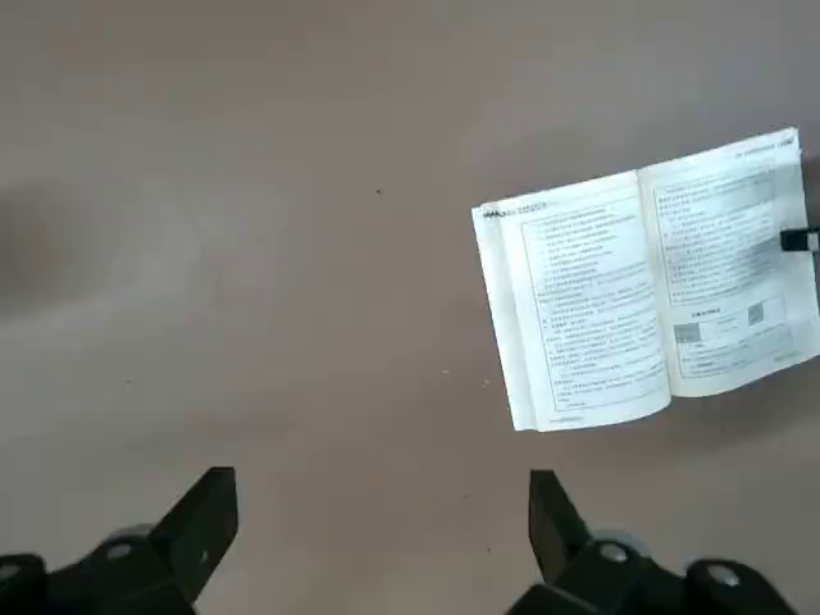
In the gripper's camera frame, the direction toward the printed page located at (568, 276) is up.
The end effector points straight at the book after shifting 22.7 centimeters to the right and 3.5 centimeters up.
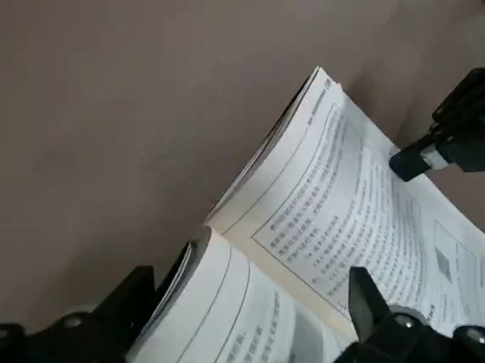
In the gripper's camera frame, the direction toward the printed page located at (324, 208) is up.
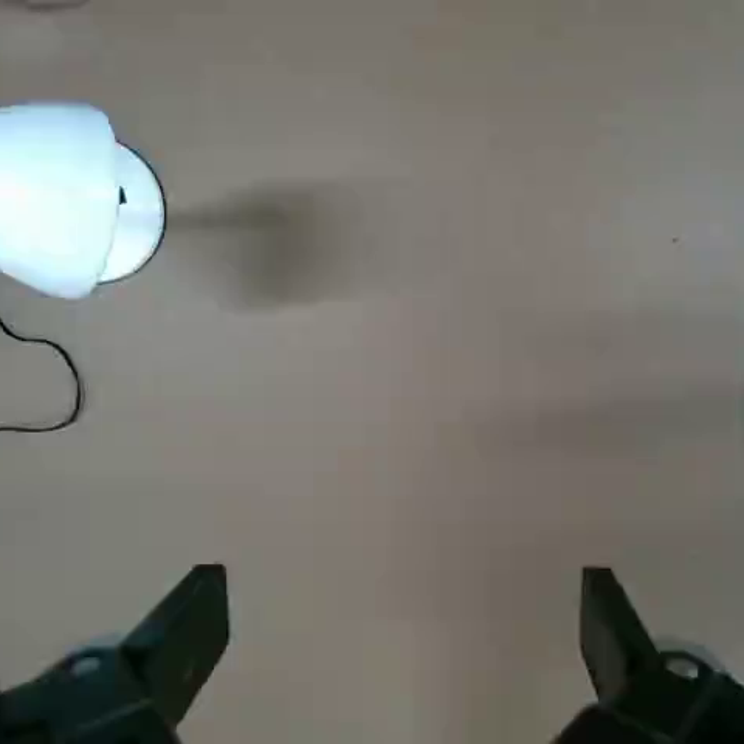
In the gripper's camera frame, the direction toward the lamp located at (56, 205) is up.
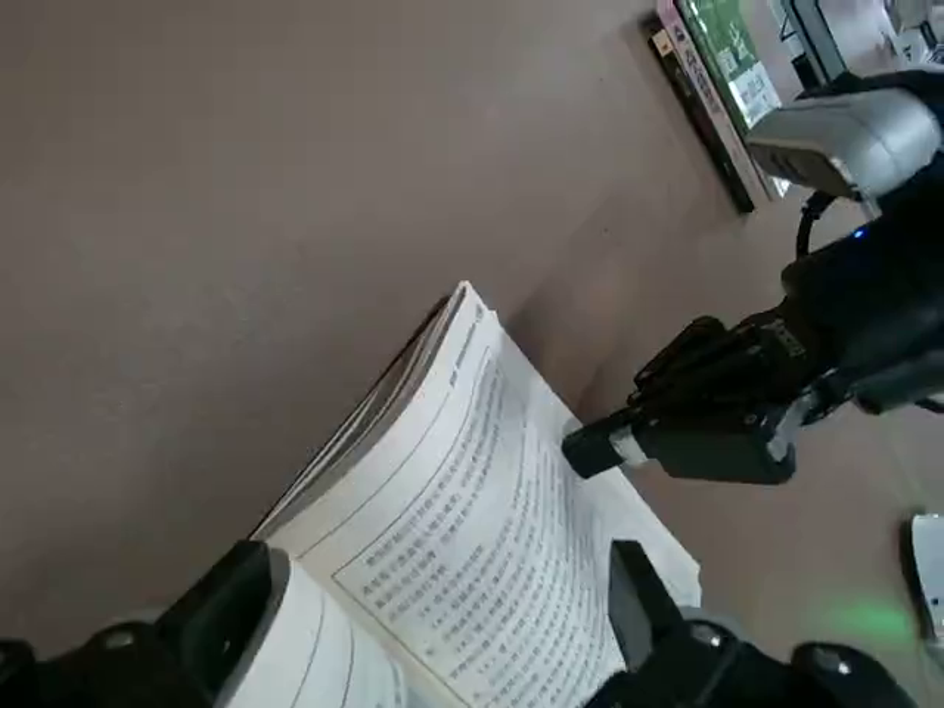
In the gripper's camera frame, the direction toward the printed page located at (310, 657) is down.
